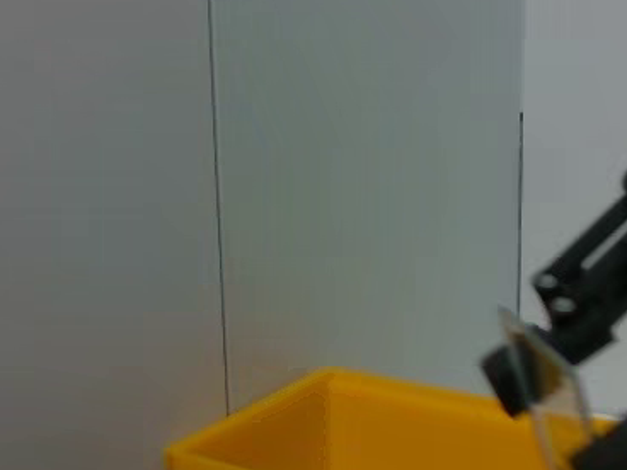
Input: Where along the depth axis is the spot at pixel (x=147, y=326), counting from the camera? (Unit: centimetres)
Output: 44.5
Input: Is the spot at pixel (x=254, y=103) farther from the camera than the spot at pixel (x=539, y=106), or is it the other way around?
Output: spot at pixel (x=539, y=106)
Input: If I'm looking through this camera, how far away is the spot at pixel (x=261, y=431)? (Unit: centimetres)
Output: 51.3
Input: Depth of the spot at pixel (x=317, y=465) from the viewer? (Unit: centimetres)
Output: 56.2
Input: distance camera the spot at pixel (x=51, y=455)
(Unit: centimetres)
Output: 40.2
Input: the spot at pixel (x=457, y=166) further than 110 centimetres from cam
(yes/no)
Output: No.
